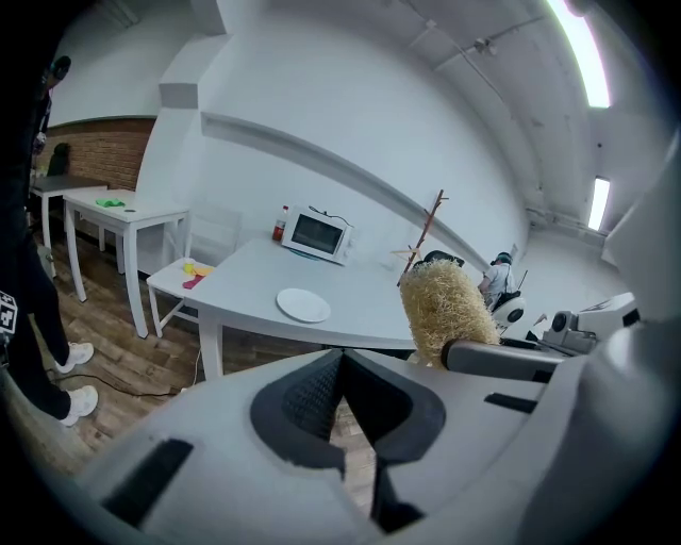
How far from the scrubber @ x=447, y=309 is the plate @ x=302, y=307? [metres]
Just about 0.375 m.
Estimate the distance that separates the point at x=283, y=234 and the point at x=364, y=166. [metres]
~0.862 m
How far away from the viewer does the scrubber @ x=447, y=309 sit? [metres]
It's 0.102 m away.
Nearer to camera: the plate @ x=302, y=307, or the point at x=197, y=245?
The plate @ x=302, y=307, it seems.
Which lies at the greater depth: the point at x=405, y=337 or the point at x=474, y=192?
The point at x=474, y=192 is farther.
